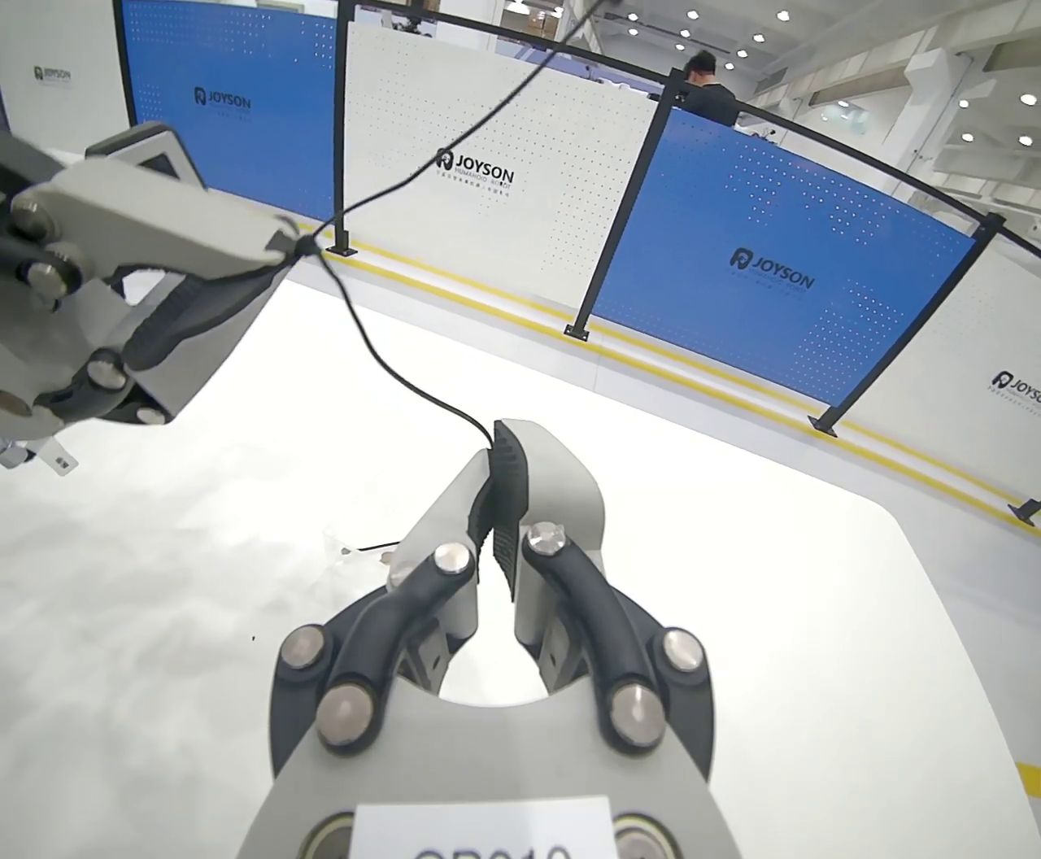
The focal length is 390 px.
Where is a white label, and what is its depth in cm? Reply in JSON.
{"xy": [576, 827], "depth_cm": 4.9}
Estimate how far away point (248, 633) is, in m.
0.240
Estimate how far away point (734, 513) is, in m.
0.426
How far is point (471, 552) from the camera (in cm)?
8.5
